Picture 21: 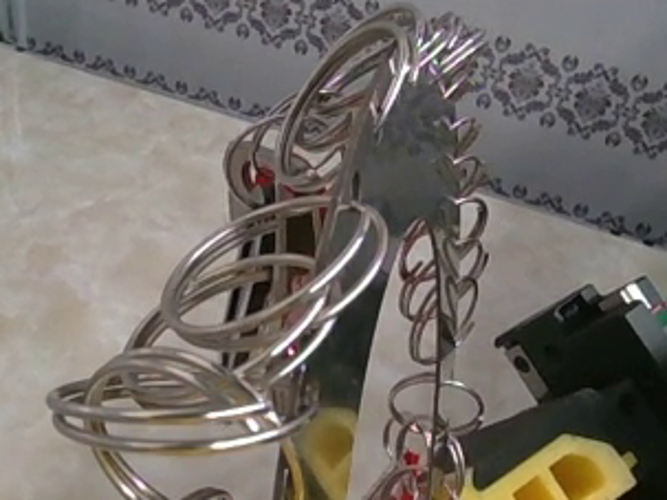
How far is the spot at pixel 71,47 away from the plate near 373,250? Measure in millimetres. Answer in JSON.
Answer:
{"result_mm": 909}
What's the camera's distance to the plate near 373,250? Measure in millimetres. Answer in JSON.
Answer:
{"result_mm": 87}
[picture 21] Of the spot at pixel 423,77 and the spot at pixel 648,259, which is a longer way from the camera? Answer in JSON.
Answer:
{"result": "spot at pixel 648,259"}
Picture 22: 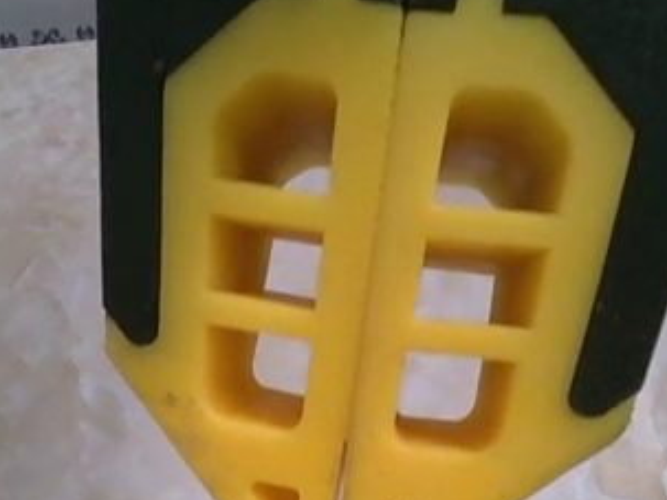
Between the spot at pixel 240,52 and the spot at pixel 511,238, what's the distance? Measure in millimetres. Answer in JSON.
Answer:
{"result_mm": 29}
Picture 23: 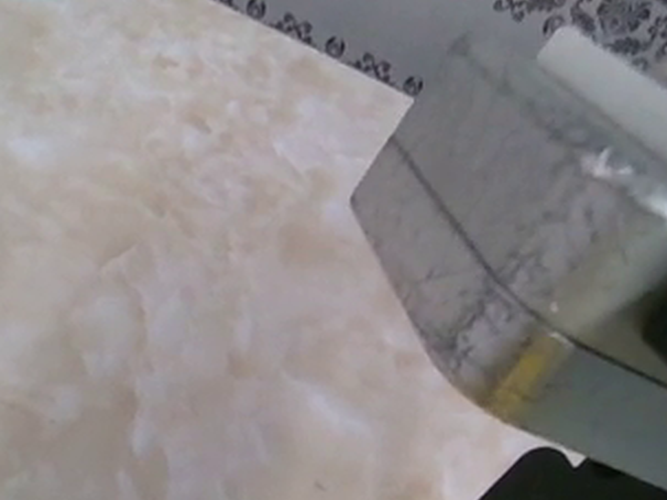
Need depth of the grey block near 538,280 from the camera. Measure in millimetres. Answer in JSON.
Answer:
{"result_mm": 71}
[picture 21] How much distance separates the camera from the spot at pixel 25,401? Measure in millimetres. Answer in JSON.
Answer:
{"result_mm": 525}
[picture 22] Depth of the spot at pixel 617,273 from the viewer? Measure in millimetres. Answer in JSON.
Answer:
{"result_mm": 79}
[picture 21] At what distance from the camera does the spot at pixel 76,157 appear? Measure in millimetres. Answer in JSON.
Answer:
{"result_mm": 731}
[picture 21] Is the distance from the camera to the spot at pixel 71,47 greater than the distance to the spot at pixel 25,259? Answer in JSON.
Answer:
{"result": true}
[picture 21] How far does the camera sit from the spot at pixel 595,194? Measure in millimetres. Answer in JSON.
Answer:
{"result_mm": 841}
